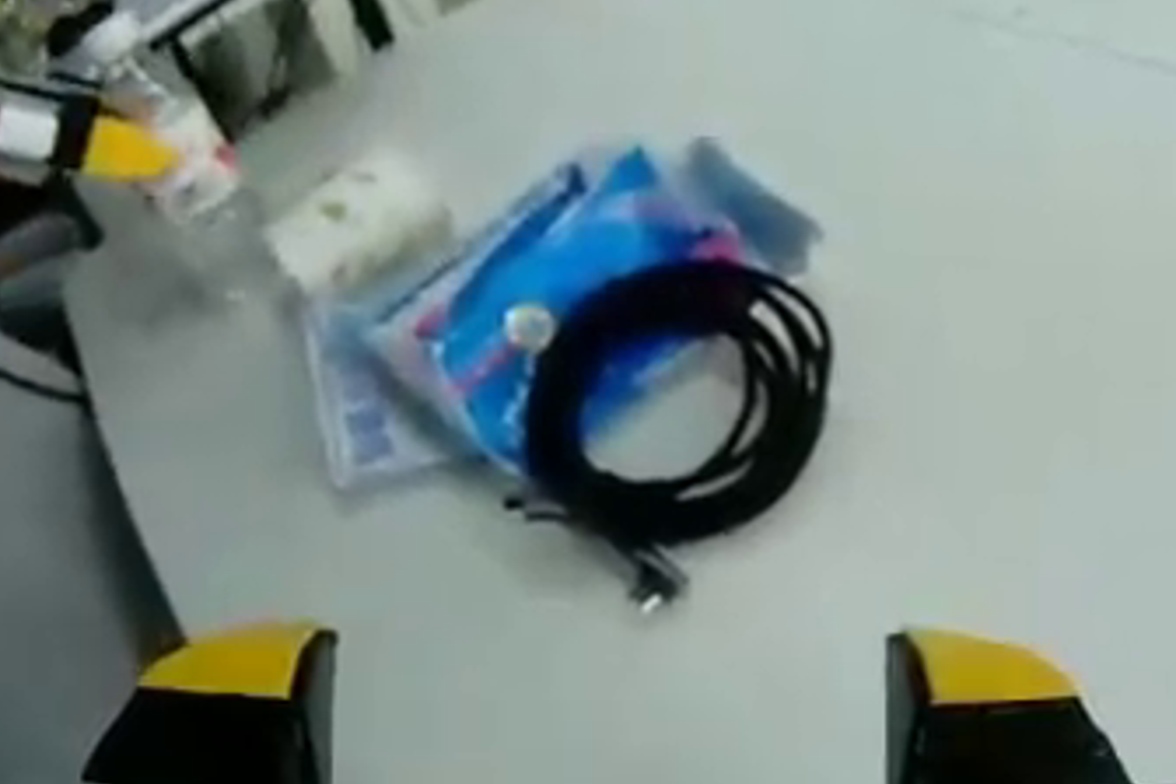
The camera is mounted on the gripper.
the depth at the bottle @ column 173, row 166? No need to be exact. 33 centimetres or so.
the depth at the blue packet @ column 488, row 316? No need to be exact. 28 centimetres or so.
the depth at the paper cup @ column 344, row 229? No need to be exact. 34 centimetres or so.
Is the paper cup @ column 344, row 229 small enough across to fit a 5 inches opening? yep
